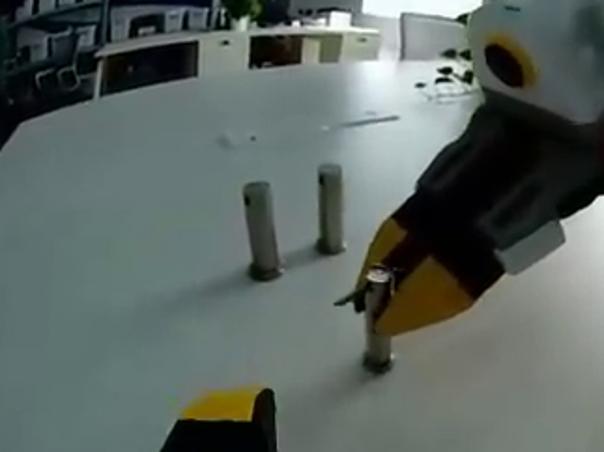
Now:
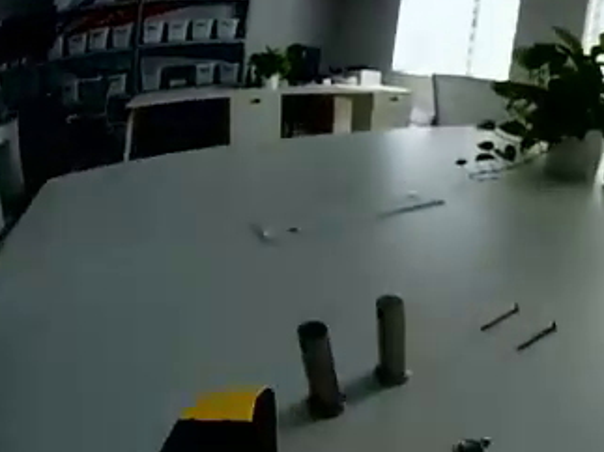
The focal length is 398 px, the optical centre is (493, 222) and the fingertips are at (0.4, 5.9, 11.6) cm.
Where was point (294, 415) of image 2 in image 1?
[236, 279]
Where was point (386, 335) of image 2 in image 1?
[326, 199]
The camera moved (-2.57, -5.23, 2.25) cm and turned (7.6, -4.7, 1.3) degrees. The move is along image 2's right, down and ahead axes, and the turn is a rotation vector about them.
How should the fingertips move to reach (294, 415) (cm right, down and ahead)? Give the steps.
In image 1: (236, 279)
Lens distortion: too large to triangulate
Depth ≈ 21.4 cm
Right of the camera ≈ -13.0 cm
Down from the camera ≈ 12.6 cm
Offset = (right, down, depth) - fingertips = (-13.0, 12.6, 21.4) - (0.4, 5.9, 11.6) = (-13.4, 6.7, 9.8) cm
Between the fingers? no
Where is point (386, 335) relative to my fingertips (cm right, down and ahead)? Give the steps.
In image 1: (326, 199)
Lens distortion: too large to triangulate
Depth ≈ 24.7 cm
Right of the camera ≈ -7.1 cm
Down from the camera ≈ 7.4 cm
Offset = (right, down, depth) - fingertips = (-7.1, 7.4, 24.7) - (0.4, 5.9, 11.6) = (-7.5, 1.5, 13.1) cm
Between the fingers? no
